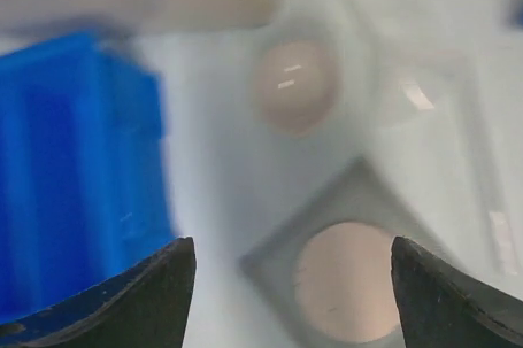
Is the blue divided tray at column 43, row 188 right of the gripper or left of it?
It's left for the blue divided tray at column 43, row 188.
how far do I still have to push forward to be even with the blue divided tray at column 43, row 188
Around 167 mm to go.
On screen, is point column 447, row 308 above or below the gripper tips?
In the picture, point column 447, row 308 is below the gripper tips.
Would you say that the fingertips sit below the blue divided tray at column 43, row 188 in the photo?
Yes.
